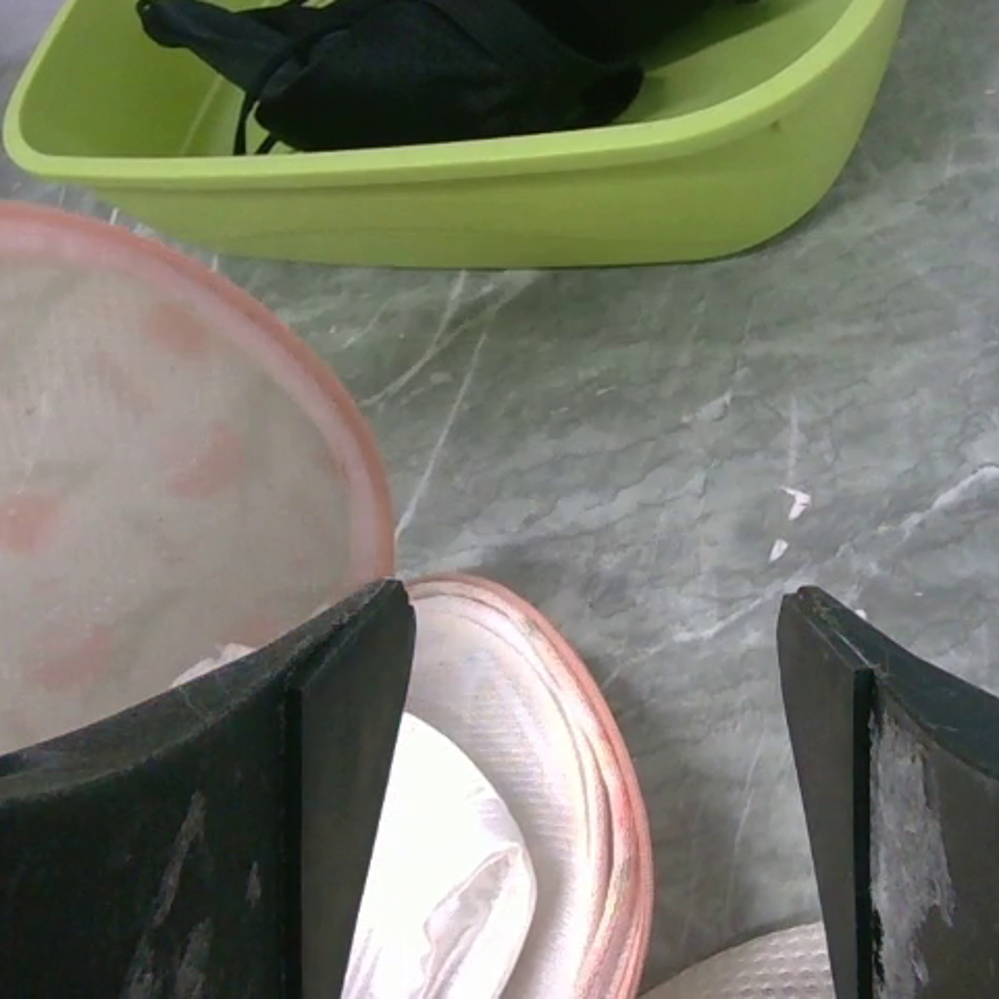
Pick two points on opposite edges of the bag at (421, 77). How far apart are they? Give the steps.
Actual span: about 16.1 cm
Opposite edges: (223, 77), (639, 77)
Span in pixels = 639 - 223 = 416 px
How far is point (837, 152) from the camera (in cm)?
28.1
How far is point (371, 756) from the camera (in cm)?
12.6
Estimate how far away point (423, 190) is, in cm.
28.0
